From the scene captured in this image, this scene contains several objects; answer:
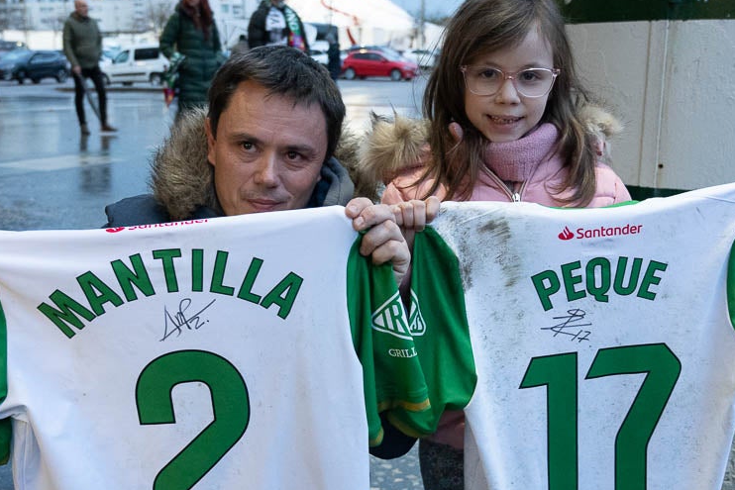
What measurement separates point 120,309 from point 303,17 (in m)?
41.1

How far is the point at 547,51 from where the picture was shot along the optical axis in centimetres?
200

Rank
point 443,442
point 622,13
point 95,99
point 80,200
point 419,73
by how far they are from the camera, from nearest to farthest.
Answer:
point 443,442
point 419,73
point 622,13
point 80,200
point 95,99

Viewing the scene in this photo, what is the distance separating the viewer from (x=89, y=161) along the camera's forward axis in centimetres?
1094

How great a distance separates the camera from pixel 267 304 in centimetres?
163

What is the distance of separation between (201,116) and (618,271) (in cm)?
102

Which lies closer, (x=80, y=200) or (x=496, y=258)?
(x=496, y=258)

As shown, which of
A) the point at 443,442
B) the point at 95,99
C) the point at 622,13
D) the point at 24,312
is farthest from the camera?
the point at 95,99

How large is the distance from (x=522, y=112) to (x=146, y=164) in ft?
29.8

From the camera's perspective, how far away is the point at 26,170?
10.2 m

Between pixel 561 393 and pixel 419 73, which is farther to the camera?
pixel 419 73

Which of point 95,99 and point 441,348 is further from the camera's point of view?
point 95,99

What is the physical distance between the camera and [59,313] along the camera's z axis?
160 cm

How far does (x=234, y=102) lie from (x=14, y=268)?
582 mm

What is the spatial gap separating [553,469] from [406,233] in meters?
0.58

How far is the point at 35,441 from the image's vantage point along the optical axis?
5.26ft

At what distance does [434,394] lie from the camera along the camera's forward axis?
171 centimetres

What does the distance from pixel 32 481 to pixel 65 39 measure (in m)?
13.2

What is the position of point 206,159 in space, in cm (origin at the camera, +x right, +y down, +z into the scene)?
(-36, -19, 205)

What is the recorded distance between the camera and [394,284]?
1.64 m

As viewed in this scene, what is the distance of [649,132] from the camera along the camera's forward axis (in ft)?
11.4

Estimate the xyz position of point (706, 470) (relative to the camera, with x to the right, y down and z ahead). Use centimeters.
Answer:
(72, 48, 185)

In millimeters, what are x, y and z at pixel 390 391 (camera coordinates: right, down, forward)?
(44, 274, 1672)
